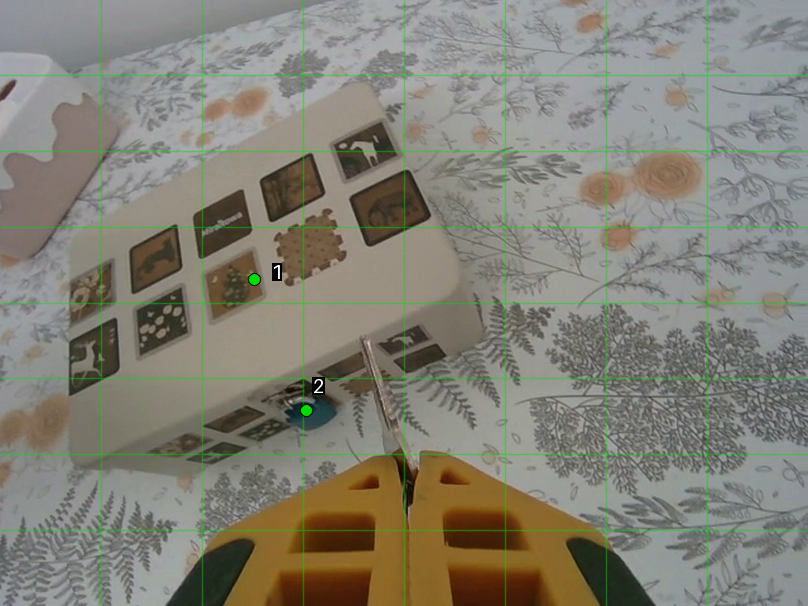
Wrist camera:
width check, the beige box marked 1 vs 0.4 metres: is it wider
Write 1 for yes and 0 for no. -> 0
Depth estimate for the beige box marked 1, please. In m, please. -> 0.288
